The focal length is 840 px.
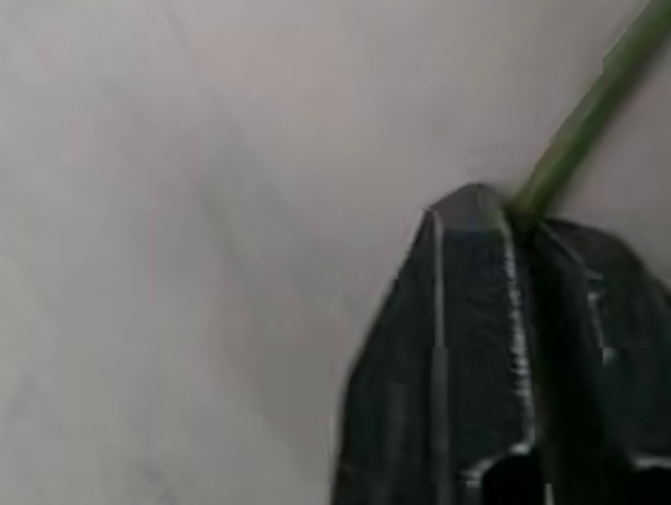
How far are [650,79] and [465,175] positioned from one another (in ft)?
0.078

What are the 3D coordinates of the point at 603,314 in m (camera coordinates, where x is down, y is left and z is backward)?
(0.005, -0.023, -0.071)

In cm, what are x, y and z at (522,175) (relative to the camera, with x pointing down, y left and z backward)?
(-0.9, -2.2, -9.5)

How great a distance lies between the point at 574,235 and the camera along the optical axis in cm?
8.8

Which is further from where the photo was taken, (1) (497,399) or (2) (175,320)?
(2) (175,320)

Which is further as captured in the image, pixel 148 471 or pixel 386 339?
pixel 148 471

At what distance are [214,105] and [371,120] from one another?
19mm

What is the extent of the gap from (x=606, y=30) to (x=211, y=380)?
0.210ft

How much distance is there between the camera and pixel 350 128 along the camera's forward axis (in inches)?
3.87

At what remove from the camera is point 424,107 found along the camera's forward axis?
3.77 inches

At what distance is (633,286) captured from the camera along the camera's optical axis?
0.075 m

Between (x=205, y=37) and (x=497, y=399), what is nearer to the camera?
(x=497, y=399)

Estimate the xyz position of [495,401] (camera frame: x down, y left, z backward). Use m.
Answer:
(0.011, -0.012, -0.063)

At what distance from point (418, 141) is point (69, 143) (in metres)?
0.042

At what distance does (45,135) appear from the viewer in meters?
0.104

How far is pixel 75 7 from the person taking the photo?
0.326 ft

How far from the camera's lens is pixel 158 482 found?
116 millimetres

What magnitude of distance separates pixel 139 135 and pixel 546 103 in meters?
0.048

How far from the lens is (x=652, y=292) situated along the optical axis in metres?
0.074

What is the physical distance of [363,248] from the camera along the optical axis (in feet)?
0.335

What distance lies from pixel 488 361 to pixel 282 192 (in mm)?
43
